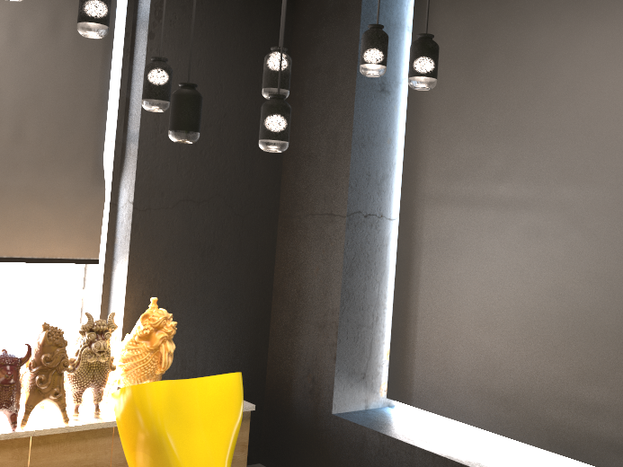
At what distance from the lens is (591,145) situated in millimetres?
4152

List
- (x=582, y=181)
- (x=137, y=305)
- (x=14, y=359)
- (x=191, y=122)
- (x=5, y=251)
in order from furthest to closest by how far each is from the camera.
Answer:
(x=137, y=305), (x=5, y=251), (x=582, y=181), (x=14, y=359), (x=191, y=122)

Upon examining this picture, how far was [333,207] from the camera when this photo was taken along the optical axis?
16.5ft

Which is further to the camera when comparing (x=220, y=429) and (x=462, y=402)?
(x=462, y=402)

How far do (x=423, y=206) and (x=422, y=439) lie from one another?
4.58 feet

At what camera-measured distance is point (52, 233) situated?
15.3 ft

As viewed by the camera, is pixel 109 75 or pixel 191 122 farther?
pixel 109 75

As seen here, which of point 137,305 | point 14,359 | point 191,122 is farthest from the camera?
point 137,305

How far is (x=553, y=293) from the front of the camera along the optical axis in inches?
170

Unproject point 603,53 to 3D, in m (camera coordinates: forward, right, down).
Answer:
(4.11, 1.51, -0.93)

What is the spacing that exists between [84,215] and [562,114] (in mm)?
2814

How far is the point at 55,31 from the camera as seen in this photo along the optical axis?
4.56 m

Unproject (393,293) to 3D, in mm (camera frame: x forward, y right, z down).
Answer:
(5240, 530, 384)

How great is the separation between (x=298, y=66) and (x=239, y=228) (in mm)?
1178

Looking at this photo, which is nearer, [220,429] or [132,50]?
[220,429]

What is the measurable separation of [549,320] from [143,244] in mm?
2363

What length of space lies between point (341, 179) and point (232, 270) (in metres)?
0.95

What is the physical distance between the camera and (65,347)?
4.10 meters

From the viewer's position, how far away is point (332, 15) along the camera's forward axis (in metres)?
5.10

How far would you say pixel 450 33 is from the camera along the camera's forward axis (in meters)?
4.89

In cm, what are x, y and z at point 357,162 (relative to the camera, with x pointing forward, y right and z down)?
(496, 29, -45)

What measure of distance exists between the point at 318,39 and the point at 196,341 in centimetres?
213

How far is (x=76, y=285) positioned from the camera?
16.7 feet
